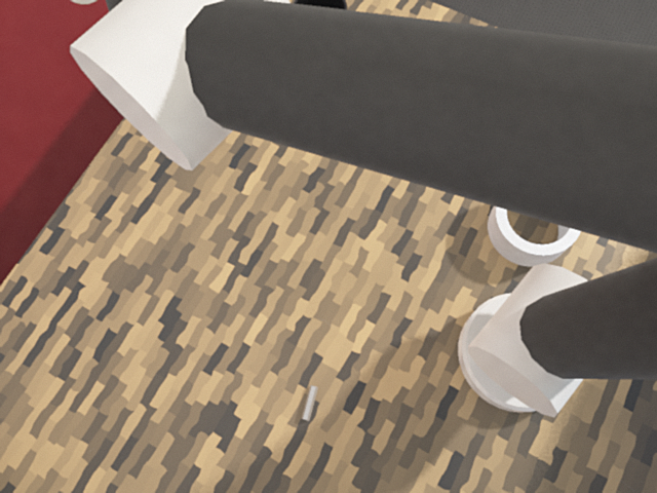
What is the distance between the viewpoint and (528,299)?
0.537 meters

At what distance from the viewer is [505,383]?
567 mm

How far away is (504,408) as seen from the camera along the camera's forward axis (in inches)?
24.73

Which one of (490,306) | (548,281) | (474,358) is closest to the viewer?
(548,281)

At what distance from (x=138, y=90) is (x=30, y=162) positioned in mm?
833

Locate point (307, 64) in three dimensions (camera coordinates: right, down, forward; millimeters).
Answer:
(-10, -89, 273)

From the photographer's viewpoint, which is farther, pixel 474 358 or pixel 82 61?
pixel 474 358

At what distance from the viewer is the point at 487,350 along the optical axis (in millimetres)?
524

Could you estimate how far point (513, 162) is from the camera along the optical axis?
0.737 ft

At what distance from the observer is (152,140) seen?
1.283ft

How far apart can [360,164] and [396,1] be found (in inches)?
25.15

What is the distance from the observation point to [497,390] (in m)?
0.620

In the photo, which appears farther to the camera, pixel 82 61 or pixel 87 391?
pixel 87 391

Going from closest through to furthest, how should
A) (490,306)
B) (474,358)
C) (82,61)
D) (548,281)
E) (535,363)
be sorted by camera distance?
(82,61) < (535,363) < (548,281) < (474,358) < (490,306)

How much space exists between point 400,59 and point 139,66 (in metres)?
0.152

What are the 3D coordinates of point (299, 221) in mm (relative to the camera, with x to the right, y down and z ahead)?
(-38, -33, 735)

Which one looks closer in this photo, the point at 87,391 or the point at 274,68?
the point at 274,68

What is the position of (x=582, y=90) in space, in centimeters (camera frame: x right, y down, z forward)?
(9.4, -5.7, 20.7)

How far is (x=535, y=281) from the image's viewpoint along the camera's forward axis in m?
0.547

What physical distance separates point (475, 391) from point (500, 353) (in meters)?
0.152

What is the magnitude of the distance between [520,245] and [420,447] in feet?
0.853

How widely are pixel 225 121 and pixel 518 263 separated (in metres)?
0.480

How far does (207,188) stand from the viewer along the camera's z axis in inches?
29.85
